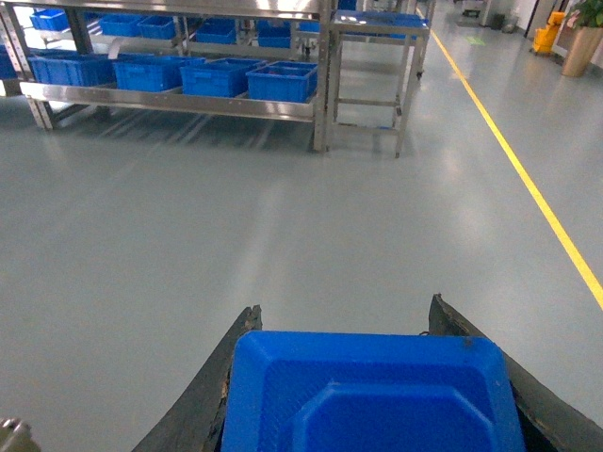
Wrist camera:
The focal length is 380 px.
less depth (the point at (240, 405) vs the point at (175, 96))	the point at (240, 405)
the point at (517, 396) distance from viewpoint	6.3 cm
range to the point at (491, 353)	6.7 cm
